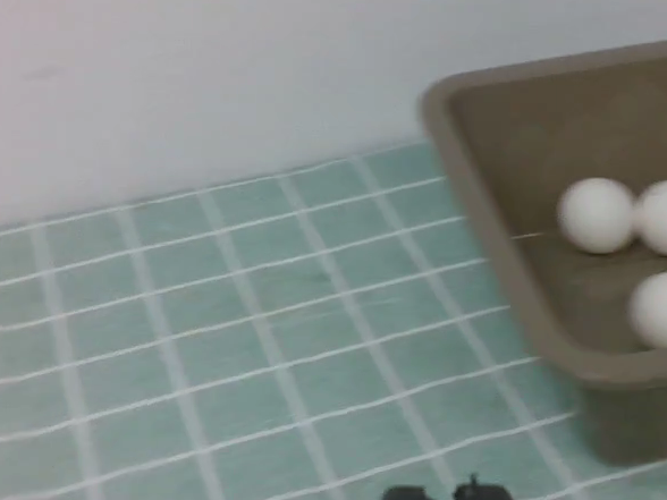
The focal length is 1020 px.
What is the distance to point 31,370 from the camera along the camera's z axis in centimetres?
49.9

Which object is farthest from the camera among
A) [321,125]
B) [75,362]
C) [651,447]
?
[321,125]

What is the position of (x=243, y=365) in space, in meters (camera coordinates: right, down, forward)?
(-0.043, 0.055, 0.490)

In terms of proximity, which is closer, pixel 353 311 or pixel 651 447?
pixel 651 447

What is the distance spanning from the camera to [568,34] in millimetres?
632

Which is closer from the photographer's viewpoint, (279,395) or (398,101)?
(279,395)

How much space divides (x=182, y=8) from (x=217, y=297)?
5.88 inches

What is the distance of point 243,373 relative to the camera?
1.594 feet

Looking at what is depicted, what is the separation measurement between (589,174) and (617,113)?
0.115 ft

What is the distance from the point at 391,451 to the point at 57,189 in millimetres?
262

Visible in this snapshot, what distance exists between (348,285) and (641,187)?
0.17 m

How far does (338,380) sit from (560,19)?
283 mm

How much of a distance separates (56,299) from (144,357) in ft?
0.23

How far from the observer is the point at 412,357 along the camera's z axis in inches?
19.10

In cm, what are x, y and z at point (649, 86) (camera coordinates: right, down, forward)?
(16.2, -8.4, 51.9)

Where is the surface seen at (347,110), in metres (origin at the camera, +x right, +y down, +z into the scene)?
(0.009, -0.083, 0.614)

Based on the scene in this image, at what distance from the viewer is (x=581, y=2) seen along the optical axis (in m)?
0.62

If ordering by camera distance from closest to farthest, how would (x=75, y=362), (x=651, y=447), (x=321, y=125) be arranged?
(x=651, y=447) < (x=75, y=362) < (x=321, y=125)

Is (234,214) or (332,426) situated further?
(234,214)

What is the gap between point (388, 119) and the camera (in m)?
0.63

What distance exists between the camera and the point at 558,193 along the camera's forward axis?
540 millimetres

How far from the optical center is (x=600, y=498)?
40.9 centimetres

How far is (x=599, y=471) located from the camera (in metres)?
0.42
